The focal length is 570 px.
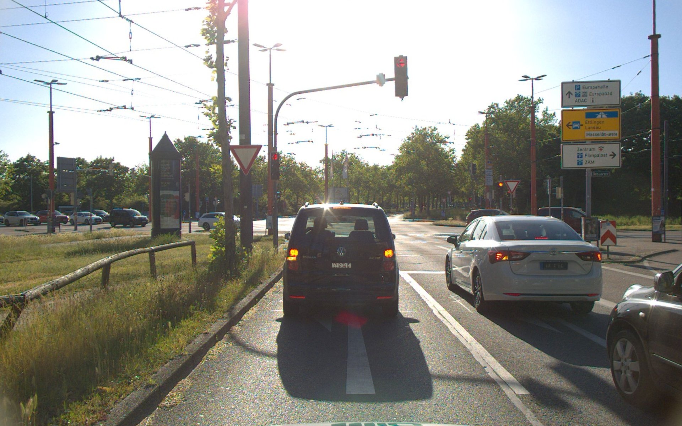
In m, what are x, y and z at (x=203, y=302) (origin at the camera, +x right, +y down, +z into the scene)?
(-2.04, 1.27, 8.20)

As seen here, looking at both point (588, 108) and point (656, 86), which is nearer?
point (588, 108)

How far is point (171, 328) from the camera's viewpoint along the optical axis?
22.1 feet

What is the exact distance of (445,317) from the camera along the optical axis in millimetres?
8255

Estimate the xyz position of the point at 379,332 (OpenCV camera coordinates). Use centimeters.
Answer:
(43, 151, 743)

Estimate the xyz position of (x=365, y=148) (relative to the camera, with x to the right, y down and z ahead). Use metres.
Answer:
(1.22, -3.74, 36.83)

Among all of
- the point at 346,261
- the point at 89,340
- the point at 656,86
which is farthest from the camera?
the point at 656,86

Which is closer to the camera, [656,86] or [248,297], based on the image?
[248,297]

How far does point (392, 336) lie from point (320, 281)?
51.4 inches

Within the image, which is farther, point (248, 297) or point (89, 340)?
point (248, 297)

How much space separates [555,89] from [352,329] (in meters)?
17.8

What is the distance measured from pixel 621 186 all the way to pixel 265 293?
6472 centimetres

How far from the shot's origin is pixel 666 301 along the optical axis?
439cm

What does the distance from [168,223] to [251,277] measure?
1929cm

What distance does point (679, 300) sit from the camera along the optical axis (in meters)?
4.29

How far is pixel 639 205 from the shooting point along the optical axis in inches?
2653

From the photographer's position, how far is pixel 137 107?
21777mm

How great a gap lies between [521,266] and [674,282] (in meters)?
4.09

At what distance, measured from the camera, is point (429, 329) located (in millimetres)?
7521

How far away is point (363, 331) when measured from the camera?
7.48 metres

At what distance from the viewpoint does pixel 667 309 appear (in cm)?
436

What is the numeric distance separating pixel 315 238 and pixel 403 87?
8432 millimetres

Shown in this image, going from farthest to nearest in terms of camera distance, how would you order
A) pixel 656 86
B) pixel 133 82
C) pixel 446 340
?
1. pixel 656 86
2. pixel 133 82
3. pixel 446 340
